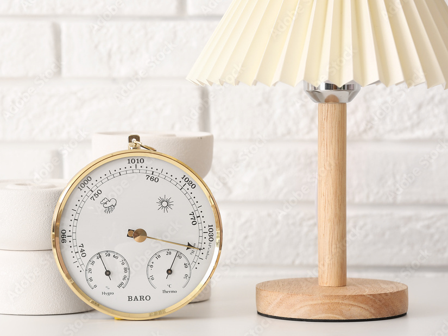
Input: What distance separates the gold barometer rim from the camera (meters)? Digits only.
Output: 0.697
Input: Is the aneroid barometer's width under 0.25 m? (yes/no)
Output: yes
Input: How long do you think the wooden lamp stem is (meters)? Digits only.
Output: 0.146
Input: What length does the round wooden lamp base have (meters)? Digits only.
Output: 0.118
